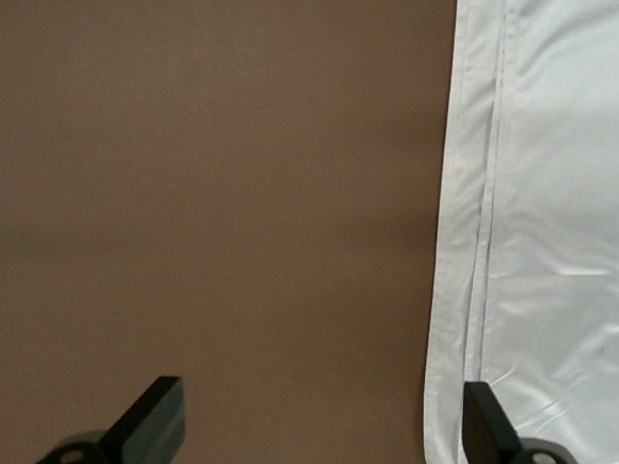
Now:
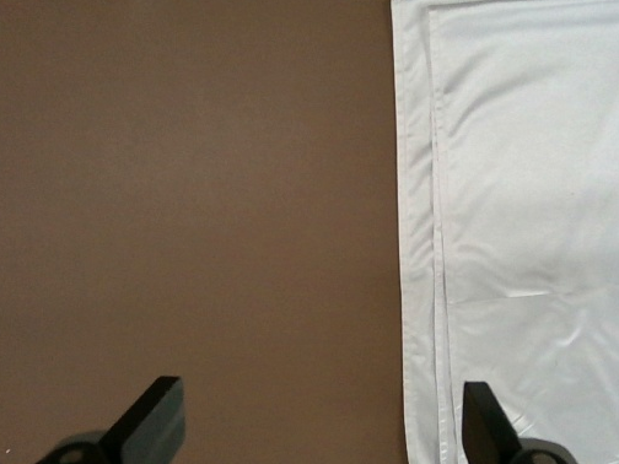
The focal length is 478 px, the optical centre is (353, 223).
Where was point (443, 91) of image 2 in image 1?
[519, 13]
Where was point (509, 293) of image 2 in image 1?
[562, 271]
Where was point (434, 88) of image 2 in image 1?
[507, 8]
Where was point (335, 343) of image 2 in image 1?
[353, 312]
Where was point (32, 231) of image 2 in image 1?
out of view
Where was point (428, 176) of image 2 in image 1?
[485, 123]
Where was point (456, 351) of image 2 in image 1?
[491, 330]
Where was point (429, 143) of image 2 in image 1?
[492, 80]
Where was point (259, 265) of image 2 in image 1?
[268, 218]
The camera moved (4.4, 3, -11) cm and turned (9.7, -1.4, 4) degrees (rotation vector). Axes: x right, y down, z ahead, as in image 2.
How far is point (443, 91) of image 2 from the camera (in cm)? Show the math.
Match in image 1: (519, 13)
Lens distortion: small
With the camera's turn undone = (519, 13) rotated by (-9.7, 1.4, -4) degrees = (510, 92)
Parallax in x = 510 - 443 = 67 px
Pixels from centre = 510 - 353 = 157 px
Depth = (focal length × move right - pixels from centre × move ahead) / parallax = (478 × 4.4 - 157 × (-11)) / 67 = (2103.2 - (-1727)) / 67 = 3830.2 / 67 = 57.2 cm
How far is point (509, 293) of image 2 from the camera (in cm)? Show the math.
Match in image 1: (562, 271)
Lens distortion: small
With the camera's turn undone = (562, 271) rotated by (-9.7, 1.4, -4) degrees = (588, 340)
Parallax in x = 588 - 509 = 79 px
Pixels from centre = 588 - 353 = 235 px
Depth = (focal length × move right - pixels from centre × move ahead) / parallax = (478 × 4.4 - 235 × (-11)) / 79 = (2103.2 - (-2585)) / 79 = 4688.2 / 79 = 59.3 cm
